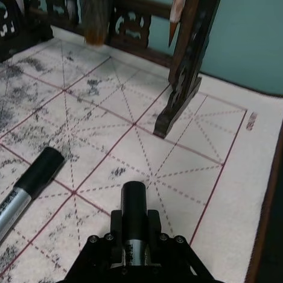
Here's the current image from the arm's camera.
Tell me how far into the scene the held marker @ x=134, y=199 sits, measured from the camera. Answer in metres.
0.157 metres
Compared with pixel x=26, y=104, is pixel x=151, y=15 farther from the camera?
no
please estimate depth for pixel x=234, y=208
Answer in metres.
0.200 metres
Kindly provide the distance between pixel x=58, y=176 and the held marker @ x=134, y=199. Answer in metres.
0.083 metres
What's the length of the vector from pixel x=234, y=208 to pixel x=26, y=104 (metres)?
0.235 metres
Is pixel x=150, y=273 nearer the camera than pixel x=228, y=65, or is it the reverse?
pixel x=150, y=273
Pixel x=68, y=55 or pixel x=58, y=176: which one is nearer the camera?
pixel x=58, y=176
